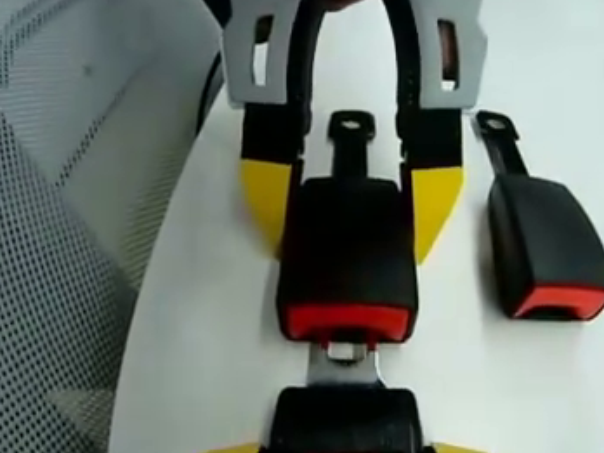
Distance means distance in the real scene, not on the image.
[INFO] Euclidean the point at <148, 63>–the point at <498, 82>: 29.0 centimetres
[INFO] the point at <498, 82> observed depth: 28.1 centimetres
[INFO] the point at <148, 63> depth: 24.1 centimetres
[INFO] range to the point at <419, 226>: 15.3 centimetres
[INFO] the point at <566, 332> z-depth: 13.9 centimetres
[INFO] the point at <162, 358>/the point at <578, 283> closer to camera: the point at <578, 283>
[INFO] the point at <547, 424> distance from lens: 11.4 centimetres
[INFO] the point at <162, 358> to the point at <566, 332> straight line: 19.0 centimetres
